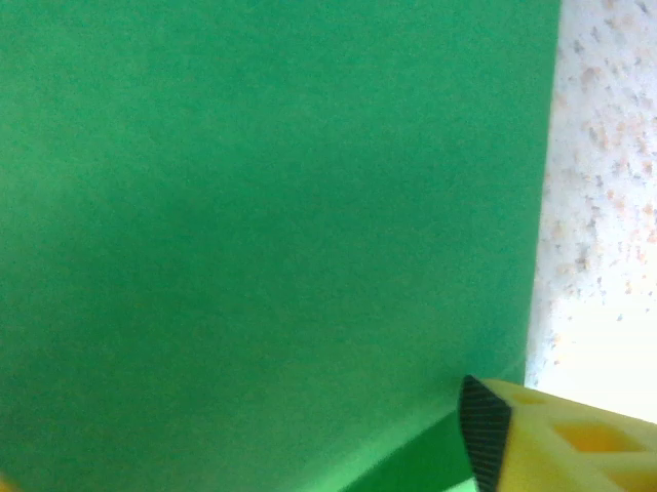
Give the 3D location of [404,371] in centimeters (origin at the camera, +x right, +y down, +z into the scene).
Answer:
(2.1, 3.4, 11.1)

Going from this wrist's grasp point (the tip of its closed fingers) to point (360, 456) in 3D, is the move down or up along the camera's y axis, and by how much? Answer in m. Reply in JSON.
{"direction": "down", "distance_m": 0.023}

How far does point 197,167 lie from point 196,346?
3.9cm

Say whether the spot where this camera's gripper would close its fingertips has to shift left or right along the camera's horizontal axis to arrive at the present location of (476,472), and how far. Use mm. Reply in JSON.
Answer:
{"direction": "right", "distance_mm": 32}

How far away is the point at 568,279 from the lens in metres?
0.123

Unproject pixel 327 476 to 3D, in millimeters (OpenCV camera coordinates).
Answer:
(-1, 62, 109)

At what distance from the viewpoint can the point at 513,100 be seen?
4.03 inches

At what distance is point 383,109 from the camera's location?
0.092m

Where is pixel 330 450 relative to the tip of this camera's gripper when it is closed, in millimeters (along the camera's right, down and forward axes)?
(-1, 19, 14)

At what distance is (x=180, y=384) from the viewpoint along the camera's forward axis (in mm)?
90

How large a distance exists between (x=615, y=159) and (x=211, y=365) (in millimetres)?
120

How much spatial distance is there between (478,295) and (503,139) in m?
0.043

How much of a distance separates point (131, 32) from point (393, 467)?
124 millimetres

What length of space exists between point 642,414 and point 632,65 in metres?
0.119

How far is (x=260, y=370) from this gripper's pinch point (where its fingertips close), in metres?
0.019

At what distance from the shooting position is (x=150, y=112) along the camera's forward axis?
78mm

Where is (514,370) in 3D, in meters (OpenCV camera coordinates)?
(0.059, 0.039, 0.127)

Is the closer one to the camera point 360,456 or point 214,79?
point 214,79

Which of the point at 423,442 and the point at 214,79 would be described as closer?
the point at 214,79

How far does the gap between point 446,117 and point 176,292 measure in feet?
0.246

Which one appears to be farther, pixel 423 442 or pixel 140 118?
pixel 423 442

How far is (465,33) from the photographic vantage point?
0.094m

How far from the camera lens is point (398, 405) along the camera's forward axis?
11.2cm

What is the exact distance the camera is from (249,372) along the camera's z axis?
0.312ft

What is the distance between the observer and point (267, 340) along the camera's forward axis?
0.312 feet
